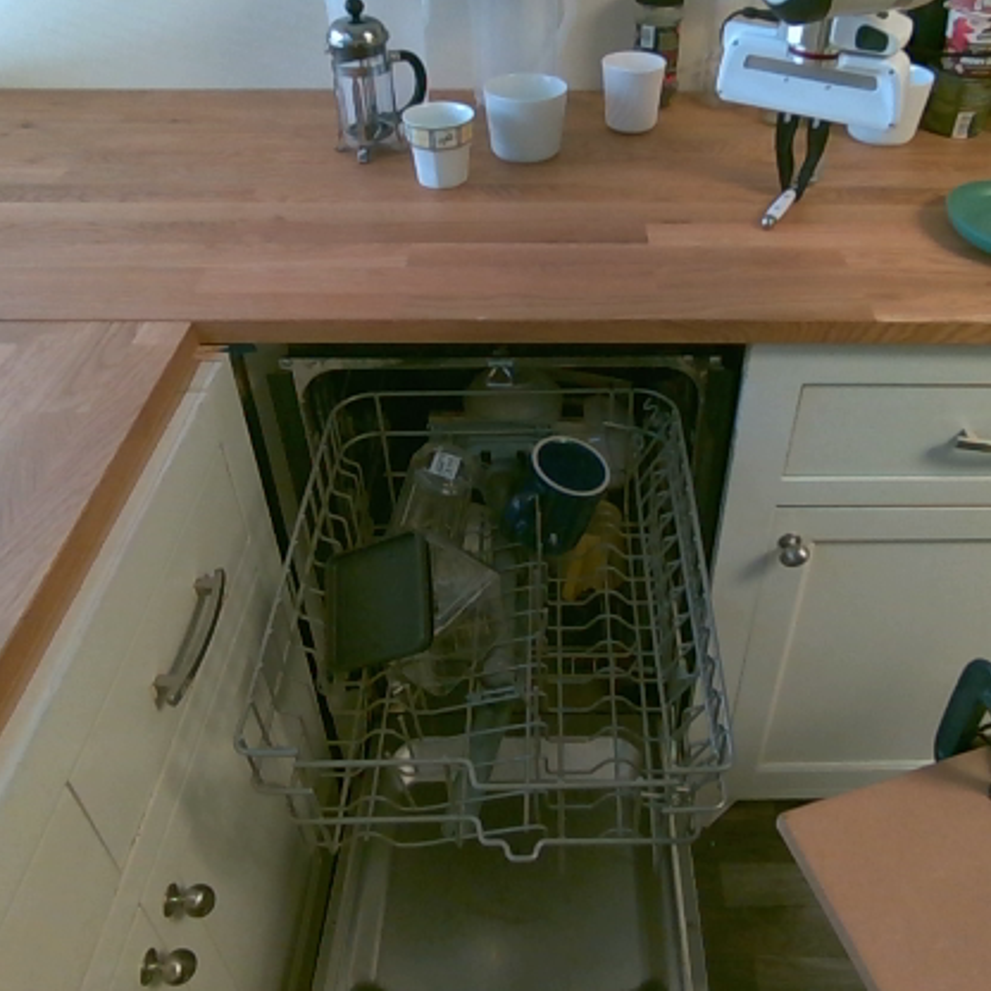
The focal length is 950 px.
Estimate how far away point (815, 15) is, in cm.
81.3
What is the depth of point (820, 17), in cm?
82.2
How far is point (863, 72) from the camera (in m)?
0.953
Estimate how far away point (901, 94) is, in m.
0.940
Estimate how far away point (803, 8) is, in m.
0.803
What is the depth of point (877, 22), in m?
0.915
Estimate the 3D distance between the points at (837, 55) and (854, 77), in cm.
2.8
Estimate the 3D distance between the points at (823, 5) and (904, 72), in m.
0.175
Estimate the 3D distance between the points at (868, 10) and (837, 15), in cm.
3.1
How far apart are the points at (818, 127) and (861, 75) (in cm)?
7.2
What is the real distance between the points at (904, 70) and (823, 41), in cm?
8.4
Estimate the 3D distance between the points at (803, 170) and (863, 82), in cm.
11.6
